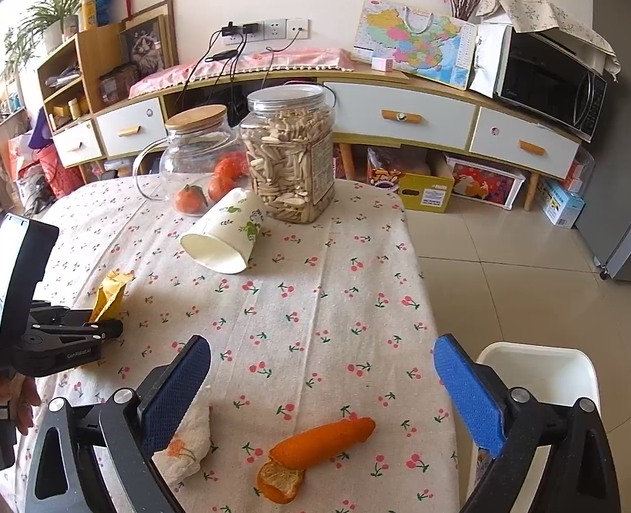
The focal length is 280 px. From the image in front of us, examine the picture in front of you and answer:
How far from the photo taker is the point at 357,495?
13.5cm

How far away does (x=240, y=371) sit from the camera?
20.6cm

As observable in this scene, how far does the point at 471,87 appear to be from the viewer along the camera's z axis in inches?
27.25

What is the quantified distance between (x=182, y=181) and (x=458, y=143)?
806 millimetres

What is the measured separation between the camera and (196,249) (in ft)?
0.892

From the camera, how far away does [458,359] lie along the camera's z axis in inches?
3.32

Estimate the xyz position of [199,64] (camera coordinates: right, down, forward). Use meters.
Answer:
(-0.395, -0.646, 0.703)

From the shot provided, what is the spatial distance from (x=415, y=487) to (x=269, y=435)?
0.116 meters

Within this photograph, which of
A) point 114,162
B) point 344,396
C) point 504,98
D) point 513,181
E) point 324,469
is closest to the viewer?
point 324,469

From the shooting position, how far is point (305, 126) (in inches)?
10.34

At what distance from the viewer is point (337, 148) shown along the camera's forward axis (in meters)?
0.913

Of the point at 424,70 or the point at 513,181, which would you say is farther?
the point at 513,181

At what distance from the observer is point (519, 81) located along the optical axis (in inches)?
20.06

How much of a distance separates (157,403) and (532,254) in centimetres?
103.2

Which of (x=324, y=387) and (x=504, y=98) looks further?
(x=504, y=98)

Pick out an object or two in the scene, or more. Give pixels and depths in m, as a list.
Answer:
- tissue (185,444): 0.139 m

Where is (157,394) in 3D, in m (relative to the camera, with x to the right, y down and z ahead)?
(-0.049, 0.042, 0.067)

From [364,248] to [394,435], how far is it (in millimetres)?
194
